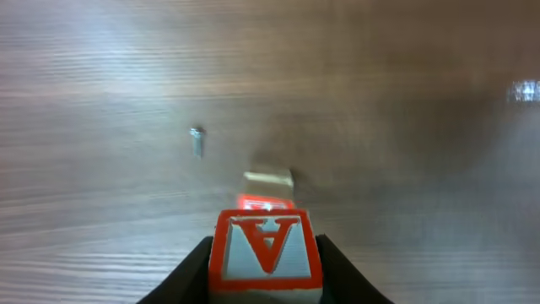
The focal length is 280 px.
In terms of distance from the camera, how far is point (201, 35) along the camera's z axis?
19.2cm

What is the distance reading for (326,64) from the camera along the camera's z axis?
196 mm

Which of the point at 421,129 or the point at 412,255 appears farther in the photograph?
the point at 412,255

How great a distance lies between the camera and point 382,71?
197 mm

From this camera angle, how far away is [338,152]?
0.682ft

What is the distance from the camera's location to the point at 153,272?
0.747ft

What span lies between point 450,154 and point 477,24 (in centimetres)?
9.3

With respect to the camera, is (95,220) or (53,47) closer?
(53,47)

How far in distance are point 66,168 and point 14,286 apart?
0.388 ft

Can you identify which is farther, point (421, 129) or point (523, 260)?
point (523, 260)

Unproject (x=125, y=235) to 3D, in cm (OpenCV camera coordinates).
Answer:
(-11.8, 6.7, 22.1)

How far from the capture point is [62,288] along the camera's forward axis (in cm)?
23.1

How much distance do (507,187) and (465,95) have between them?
0.273 ft

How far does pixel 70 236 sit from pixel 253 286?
0.221 meters

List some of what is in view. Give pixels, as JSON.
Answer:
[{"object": "red-marked cube", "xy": [266, 203]}]

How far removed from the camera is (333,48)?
7.62 inches

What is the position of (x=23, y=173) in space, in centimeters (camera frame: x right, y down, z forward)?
(-19.3, 1.6, 21.2)

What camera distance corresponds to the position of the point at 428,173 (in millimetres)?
211
